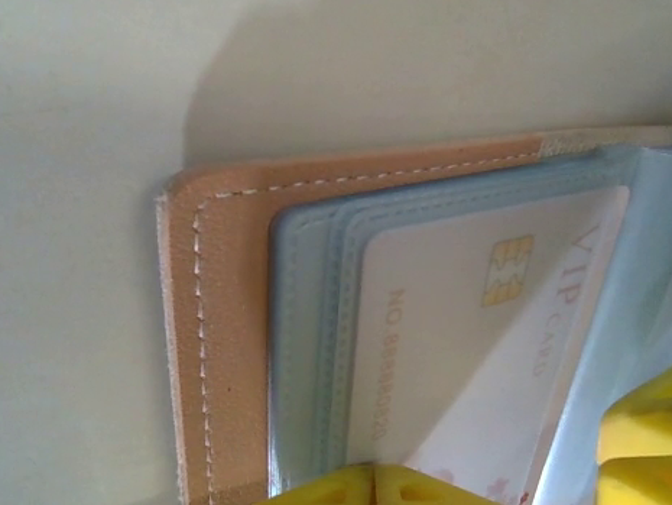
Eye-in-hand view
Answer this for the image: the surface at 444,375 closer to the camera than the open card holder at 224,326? nope
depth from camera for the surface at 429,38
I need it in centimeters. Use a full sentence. In camera coordinates, the surface at 429,38 has a depth of 7cm.
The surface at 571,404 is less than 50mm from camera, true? nope
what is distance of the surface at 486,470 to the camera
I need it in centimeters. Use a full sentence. From where the picture was taken, the surface at 486,470 is about 12cm away.
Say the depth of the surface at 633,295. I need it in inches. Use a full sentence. Along the camera's viewing axis, the surface at 633,295 is 5in out.
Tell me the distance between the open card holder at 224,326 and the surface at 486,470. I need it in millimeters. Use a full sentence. The distance of the open card holder at 224,326 from the surface at 486,470 is about 73mm.
